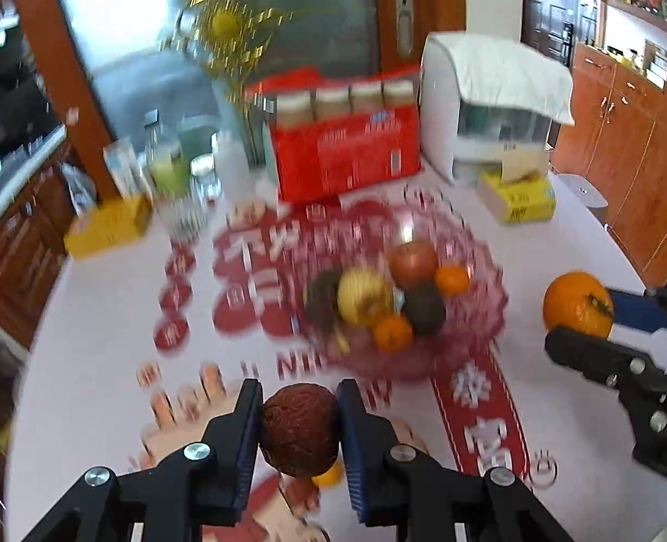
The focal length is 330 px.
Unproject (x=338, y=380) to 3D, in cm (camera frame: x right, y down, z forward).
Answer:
(0.7, 12.7, 37.2)

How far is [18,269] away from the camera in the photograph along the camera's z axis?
3.125 feet

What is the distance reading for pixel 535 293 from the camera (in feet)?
1.46

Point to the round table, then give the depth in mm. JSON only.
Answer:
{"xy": [90, 372], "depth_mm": 376}

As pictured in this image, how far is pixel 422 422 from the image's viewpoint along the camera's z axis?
13.10 inches

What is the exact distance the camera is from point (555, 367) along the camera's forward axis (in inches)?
14.28

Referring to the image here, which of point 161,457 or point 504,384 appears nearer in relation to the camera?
point 161,457

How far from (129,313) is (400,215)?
17.31 inches

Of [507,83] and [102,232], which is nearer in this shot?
[507,83]

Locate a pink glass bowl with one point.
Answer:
(475,313)

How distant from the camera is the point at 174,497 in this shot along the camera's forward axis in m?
0.05

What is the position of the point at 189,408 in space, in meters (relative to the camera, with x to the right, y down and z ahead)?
(-0.170, 0.163, 0.347)

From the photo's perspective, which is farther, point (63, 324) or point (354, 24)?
point (354, 24)

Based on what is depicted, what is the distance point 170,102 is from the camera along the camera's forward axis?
577 mm

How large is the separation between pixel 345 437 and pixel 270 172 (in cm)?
61.7

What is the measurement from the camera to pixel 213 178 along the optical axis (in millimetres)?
616

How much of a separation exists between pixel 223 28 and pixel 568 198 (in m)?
0.80

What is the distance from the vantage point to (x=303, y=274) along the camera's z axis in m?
0.41

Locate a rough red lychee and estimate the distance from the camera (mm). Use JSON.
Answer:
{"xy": [300, 437], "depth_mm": 92}

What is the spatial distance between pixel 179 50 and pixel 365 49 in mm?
371
